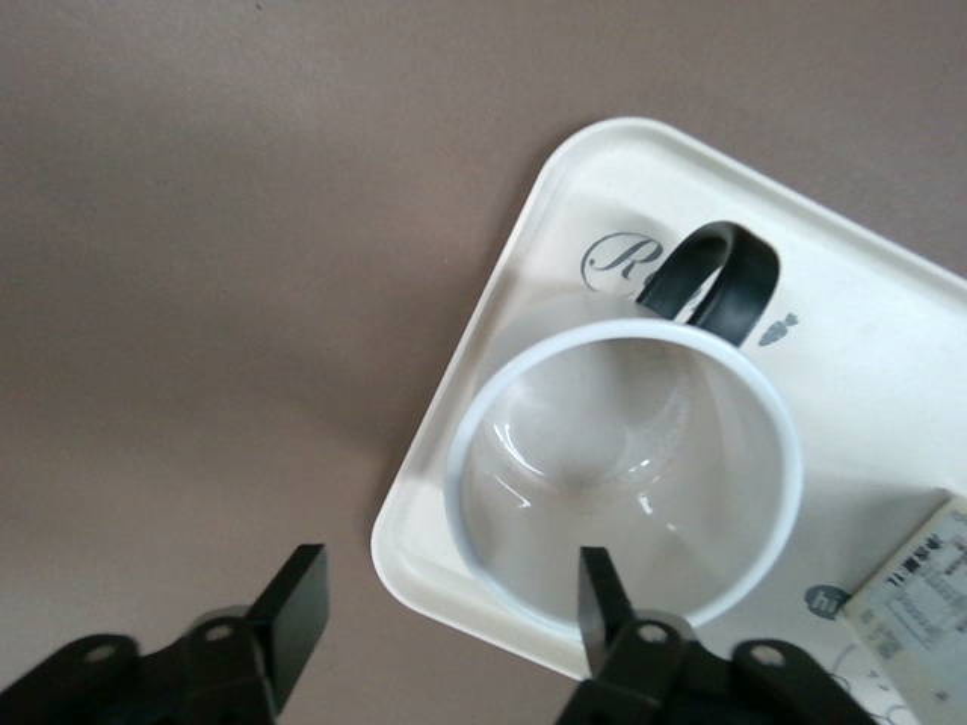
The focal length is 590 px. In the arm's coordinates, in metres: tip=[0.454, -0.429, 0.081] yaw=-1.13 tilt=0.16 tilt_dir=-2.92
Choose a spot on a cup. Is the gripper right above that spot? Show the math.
Cup: at (620, 429)
Going straight down, the gripper lands at: (471, 462)
Offset right in the picture ≈ 0.062 m
Offset up in the picture ≈ 0.017 m
Picture right, in the arm's axes = (cos(yaw), sin(yaw)) = (cos(-1.13), sin(-1.13)) = (0.427, -0.904)
Picture up, in the arm's axes = (-sin(yaw), cos(yaw)) = (0.904, 0.427)
Move = offset right * picture right + offset up * picture up = 0.062 * (0.427, -0.904) + 0.017 * (0.904, 0.427) = (0.042, -0.049) m
Goal = tip + move = (0.454, -0.429) + (0.042, -0.049) = (0.496, -0.478) m
Length of the move = sqrt(0.042^2 + (-0.049)^2) = 0.065 m
Lined up (within 0.02 m)? 0.065 >= 0.02, so no
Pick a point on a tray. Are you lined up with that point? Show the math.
Tray: at (857, 340)
Going straight down, the gripper lands at: (471, 462)
Offset right in the picture ≈ 0.154 m
Offset up in the picture ≈ 0.053 m
Picture right, in the arm's axes = (cos(yaw), sin(yaw)) = (cos(-1.13), sin(-1.13)) = (0.427, -0.904)
Picture up, in the arm's axes = (-sin(yaw), cos(yaw)) = (0.904, 0.427)
Move = offset right * picture right + offset up * picture up = 0.154 * (0.427, -0.904) + 0.053 * (0.904, 0.427) = (0.114, -0.117) m
Goal = tip + move = (0.454, -0.429) + (0.114, -0.117) = (0.568, -0.546) m
Length of the move = sqrt(0.114^2 + (-0.117)^2) = 0.163 m
Lined up (within 0.02 m)? 0.163 >= 0.02, so no
